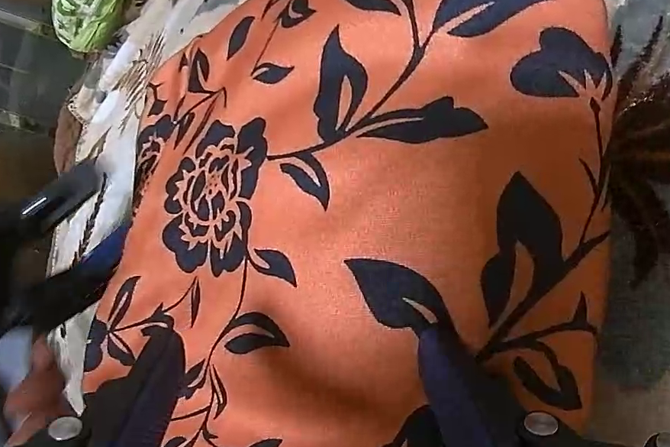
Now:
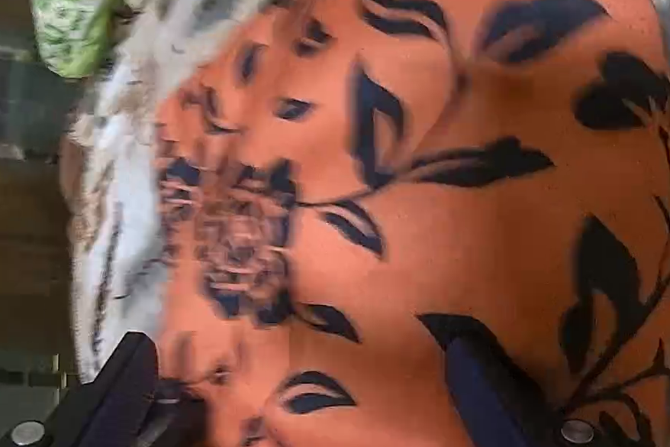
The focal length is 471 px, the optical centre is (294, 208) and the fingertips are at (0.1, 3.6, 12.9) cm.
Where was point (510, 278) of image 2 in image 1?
[438, 227]
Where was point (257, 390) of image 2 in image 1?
[206, 336]
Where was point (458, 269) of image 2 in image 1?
[391, 217]
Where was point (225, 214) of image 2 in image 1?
[198, 167]
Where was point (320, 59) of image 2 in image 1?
[301, 30]
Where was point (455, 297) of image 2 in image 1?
[386, 244]
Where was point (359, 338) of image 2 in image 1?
[297, 280]
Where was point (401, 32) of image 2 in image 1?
[373, 8]
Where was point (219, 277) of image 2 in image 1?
[189, 230]
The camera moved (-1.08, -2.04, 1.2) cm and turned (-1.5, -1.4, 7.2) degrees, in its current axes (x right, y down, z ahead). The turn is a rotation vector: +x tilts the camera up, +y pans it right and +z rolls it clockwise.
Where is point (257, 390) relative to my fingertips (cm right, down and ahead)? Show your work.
Same point in image 1: (206, 336)
Lens distortion: too large to triangulate
Depth: about 16.7 cm
Right of the camera: about -1.4 cm
Down from the camera: about 6.8 cm
Offset = (right, down, depth) - fingertips = (-1.4, 6.8, 16.7) - (0.1, 3.6, 12.9) = (-1.5, 3.2, 3.8) cm
If I closed now, would that point be between the fingertips? no
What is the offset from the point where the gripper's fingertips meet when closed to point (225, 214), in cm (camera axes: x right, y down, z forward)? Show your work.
Same point in image 1: (198, 167)
Lens distortion: small
Without the rotation = (198, 167) rotated by (1.5, 1.4, -7.2) degrees = (205, 166)
Shift in y = 166 - 214 = -48 px
Pixels from centre = 166 - 208 = -42 px
Depth = (focal length * move down - pixels from centre * move ahead) / shift = (471 * (-2.04) - (-42) * 1.2) / (-48) = (-960.84 - (-50.4)) / (-48) = -910.44 / (-48) = 19.0 cm
Right of the camera = (x - centre x) * depth / focal length = (225 - 294) * 19.0 / 471 = -2.8 cm
Down from the camera = (y - centre y) * depth / focal length = (214 - 208) * 19.0 / 471 = 0.2 cm
Offset = (right, down, depth) - fingertips = (-2.8, 0.2, 19.0) - (0.1, 3.6, 12.9) = (-2.9, -3.4, 6.1) cm
If I closed now, would that point be between the fingertips? no
